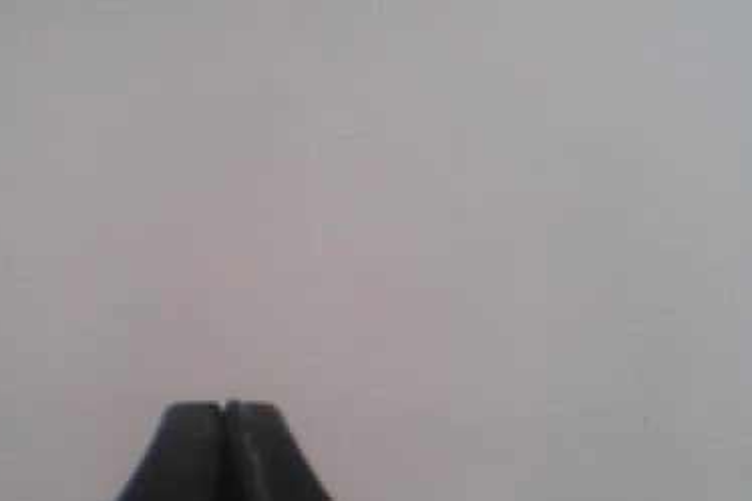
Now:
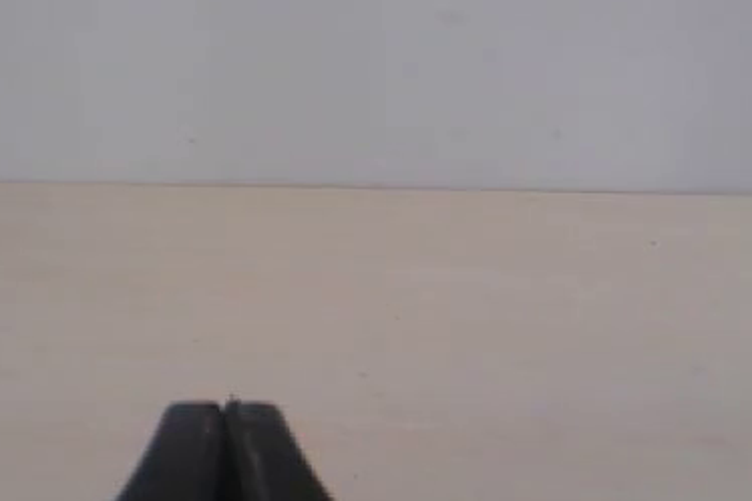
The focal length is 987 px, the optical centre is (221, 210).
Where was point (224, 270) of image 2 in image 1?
out of view
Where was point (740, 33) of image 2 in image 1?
[573, 474]
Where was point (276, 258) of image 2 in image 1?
out of view
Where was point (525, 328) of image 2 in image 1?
out of view
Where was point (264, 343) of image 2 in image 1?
out of view
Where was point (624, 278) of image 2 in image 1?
out of view
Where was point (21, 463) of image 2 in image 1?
out of view
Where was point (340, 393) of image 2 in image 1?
out of view
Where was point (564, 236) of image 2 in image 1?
out of view
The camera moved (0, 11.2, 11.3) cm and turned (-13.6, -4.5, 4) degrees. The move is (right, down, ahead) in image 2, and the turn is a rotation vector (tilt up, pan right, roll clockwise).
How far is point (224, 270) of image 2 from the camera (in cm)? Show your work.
Same point in image 1: out of view, so can't triangulate
Depth by eye ~ 59.7 cm
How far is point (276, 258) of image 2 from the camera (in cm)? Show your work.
Same point in image 1: out of view, so can't triangulate
Depth by eye ~ 61.1 cm
